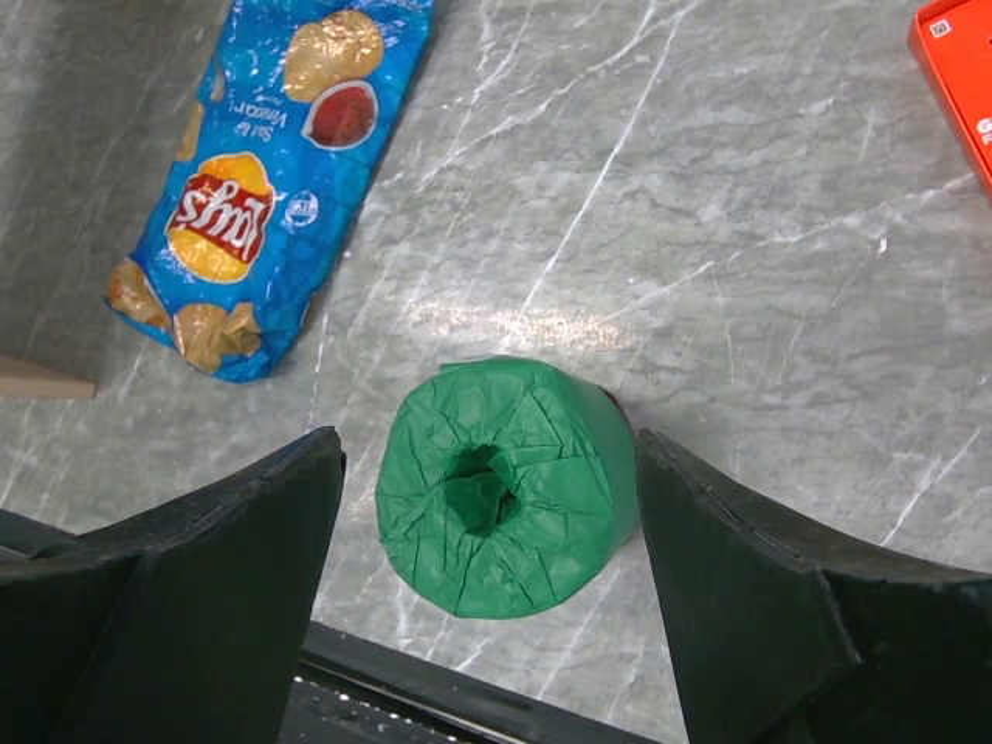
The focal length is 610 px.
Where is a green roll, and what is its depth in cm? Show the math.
Location: (487, 499)
Opposite edges: (507, 358), (507, 617)
Size in the image = 617 − 358 = 259 px
Actual size ≈ 10.8 cm
Distance from the camera = focal length × actual size / size in the image = 610 × 10.8 / 259 = 25.4 cm
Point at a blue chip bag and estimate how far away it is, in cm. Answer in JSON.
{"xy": [307, 76], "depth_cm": 43.4}
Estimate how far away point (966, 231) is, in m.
0.297
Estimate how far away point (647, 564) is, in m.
0.338
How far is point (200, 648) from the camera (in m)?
0.082
